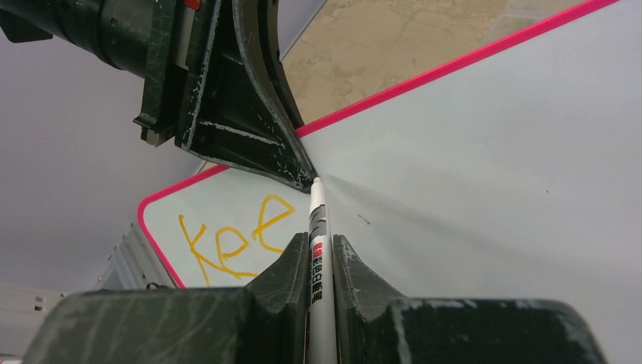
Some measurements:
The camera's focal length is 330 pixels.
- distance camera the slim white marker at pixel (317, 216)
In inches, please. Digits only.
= 6
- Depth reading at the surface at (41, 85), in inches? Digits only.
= 19
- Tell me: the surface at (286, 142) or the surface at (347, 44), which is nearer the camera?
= surface at (286, 142)
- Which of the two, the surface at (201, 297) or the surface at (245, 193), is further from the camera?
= surface at (245, 193)
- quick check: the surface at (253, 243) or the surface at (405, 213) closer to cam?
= surface at (405, 213)
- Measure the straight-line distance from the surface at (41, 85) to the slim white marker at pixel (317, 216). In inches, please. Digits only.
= 23
